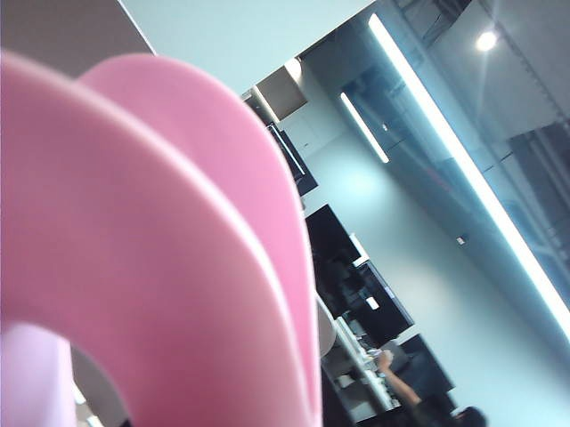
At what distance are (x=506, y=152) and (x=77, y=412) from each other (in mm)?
3614

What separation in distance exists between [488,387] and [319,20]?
3935 millimetres

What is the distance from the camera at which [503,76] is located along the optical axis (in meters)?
2.916

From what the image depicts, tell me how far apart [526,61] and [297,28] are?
157.0 centimetres

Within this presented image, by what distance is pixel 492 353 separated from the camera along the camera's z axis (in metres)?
4.280

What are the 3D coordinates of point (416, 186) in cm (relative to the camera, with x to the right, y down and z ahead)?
(161.4, -33.1, 518.3)

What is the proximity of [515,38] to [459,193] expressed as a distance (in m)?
2.262

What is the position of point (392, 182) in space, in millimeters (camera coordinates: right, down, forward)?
(1331, -383, 5273)

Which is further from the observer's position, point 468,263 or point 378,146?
point 378,146

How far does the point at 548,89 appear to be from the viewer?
2596mm

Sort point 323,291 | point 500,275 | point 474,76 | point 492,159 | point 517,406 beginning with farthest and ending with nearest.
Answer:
point 500,275 > point 517,406 > point 492,159 > point 474,76 > point 323,291

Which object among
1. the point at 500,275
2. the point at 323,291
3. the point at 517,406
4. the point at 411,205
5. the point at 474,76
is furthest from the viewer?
the point at 411,205

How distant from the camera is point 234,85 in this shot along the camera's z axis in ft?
7.174

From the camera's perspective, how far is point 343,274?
2773 millimetres

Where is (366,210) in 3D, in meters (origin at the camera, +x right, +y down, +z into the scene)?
(0.981, -0.023, 5.193)

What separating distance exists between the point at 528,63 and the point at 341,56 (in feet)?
11.010

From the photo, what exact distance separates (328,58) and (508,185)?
318.6cm

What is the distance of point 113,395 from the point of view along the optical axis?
52.3cm

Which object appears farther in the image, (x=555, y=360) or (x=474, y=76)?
(x=555, y=360)

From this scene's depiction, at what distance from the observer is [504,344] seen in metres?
4.292

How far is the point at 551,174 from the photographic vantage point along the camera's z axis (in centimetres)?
312.6

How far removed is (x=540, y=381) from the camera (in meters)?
4.100

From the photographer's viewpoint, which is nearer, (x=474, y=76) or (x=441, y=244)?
(x=474, y=76)
